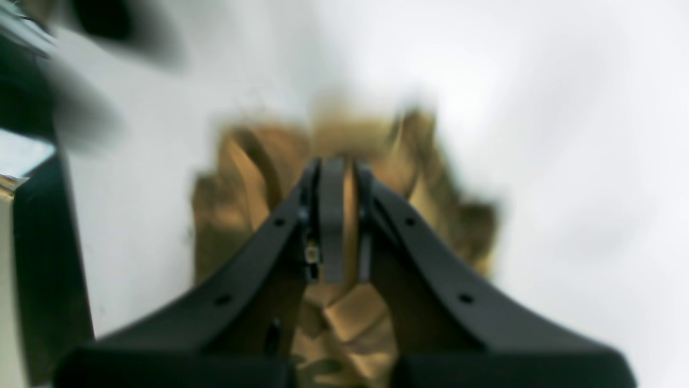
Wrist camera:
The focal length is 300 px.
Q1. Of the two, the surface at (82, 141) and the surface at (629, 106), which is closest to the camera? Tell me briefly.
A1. It looks like the surface at (629, 106) is nearer.

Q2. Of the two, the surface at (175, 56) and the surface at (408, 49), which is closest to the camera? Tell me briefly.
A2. It looks like the surface at (408, 49) is nearer.

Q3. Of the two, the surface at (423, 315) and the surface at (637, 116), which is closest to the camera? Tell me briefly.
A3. It looks like the surface at (423, 315) is nearer.

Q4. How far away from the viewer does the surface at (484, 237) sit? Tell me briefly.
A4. It's roughly 0.199 m from the lens.

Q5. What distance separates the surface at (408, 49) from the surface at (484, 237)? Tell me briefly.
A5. Around 0.161 m, point to point.

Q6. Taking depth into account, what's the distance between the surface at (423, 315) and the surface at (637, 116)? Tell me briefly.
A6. ~0.237 m

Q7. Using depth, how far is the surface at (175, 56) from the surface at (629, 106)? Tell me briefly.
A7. I'd say 0.387 m.

